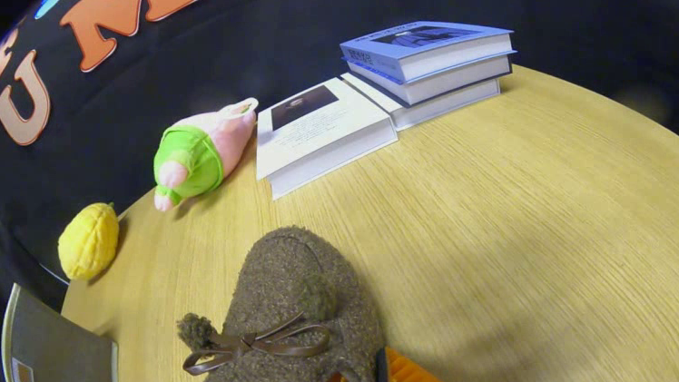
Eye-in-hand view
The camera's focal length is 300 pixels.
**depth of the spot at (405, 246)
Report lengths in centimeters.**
approximately 20.7 cm

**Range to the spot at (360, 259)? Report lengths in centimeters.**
approximately 21.6 cm

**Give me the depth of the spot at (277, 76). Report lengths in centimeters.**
approximately 62.7 cm

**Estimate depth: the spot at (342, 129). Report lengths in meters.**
approximately 0.325 m

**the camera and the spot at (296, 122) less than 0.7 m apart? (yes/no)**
yes

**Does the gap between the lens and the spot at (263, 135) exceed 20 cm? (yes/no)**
yes

